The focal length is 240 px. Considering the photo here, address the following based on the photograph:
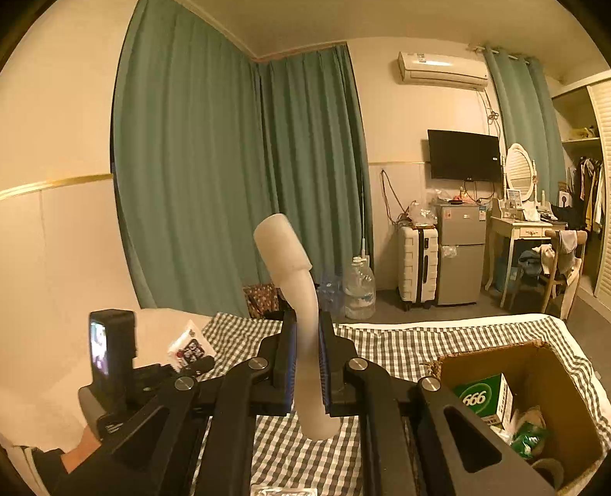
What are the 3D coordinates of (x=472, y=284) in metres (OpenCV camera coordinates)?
(1.345, 0.284, 1.578)

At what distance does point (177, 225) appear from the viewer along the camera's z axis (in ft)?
3.595

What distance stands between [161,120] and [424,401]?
135.1cm

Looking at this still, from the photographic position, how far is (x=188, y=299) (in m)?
1.156

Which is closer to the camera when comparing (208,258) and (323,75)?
(208,258)

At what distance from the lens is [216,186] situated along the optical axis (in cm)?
141.4

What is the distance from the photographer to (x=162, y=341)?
609 mm

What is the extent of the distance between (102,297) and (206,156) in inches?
40.36

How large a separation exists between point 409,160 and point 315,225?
3.467 feet

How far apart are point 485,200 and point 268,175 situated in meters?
2.047

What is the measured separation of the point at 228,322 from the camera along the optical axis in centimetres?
67.4

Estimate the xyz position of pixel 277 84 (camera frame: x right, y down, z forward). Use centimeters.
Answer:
(-27.7, -164.0, 197.9)

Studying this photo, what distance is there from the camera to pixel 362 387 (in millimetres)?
66

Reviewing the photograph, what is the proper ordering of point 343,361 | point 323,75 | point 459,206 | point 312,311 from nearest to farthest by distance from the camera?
point 343,361
point 312,311
point 459,206
point 323,75

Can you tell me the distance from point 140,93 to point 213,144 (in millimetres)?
668

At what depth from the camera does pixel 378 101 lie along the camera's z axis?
5.860ft

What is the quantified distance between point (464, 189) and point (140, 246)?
2343 mm

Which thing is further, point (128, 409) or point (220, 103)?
point (220, 103)

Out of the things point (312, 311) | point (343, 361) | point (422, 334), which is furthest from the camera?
point (422, 334)

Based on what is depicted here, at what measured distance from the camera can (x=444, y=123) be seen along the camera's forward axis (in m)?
1.652

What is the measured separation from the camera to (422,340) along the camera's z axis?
50.3cm

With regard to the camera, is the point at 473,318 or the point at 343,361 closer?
the point at 343,361

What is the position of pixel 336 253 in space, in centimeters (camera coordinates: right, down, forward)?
(29.6, 5.5, 226.9)
